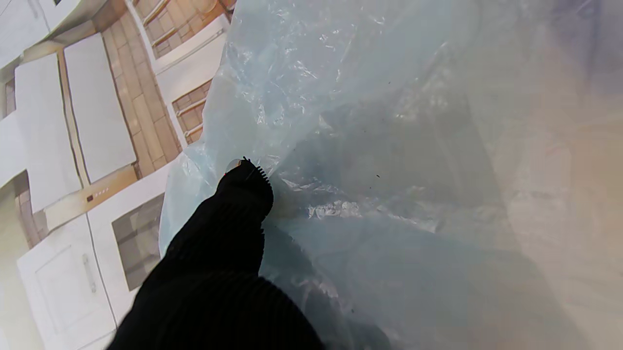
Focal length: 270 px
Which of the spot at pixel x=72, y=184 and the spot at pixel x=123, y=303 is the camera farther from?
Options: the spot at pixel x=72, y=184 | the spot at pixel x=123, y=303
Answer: the spot at pixel x=72, y=184
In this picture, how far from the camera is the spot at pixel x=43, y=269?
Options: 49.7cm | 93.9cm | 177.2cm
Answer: 49.7cm
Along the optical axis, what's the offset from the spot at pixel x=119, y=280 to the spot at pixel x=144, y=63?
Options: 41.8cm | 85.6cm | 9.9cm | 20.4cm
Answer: 9.9cm
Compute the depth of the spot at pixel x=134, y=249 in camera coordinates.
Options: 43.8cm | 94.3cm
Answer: 43.8cm
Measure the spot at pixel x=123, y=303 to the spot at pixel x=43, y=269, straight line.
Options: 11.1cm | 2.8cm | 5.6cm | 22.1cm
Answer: 22.1cm
